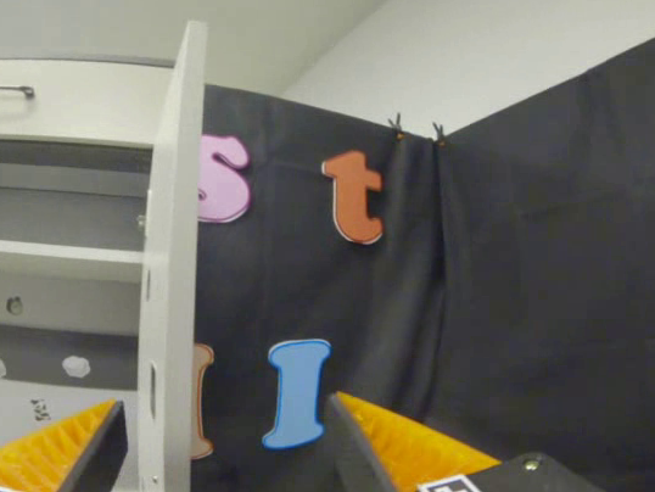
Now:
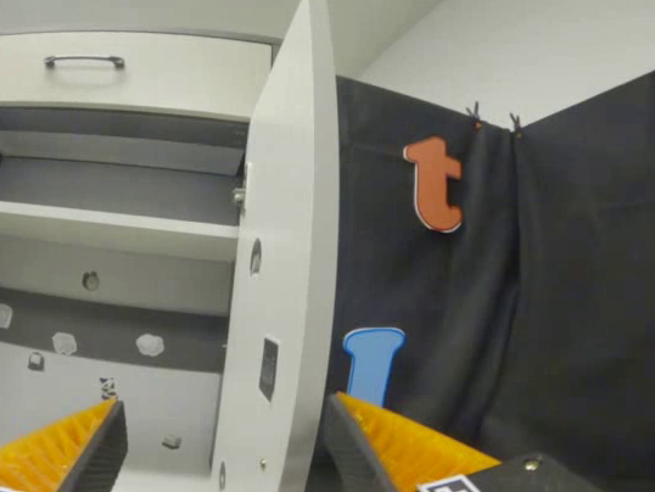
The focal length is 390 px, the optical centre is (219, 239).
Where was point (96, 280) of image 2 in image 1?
[20, 305]
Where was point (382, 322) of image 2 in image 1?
[307, 334]
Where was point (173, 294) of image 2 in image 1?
[94, 316]
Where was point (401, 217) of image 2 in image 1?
[320, 231]
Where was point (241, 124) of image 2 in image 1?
[145, 151]
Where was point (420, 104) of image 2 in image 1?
[341, 118]
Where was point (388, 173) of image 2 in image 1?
[307, 188]
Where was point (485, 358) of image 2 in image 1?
[415, 364]
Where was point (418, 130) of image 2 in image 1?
[337, 145]
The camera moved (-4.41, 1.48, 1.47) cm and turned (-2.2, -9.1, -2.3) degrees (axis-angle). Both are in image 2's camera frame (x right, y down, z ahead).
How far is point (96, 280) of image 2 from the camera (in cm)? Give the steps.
Same point in image 1: (20, 305)
Lens distortion: too large to triangulate
Estimated depth: about 73.2 cm
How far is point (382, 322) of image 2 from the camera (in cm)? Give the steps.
Same point in image 1: (307, 334)
Lens distortion: too large to triangulate
Estimated depth: about 81.9 cm
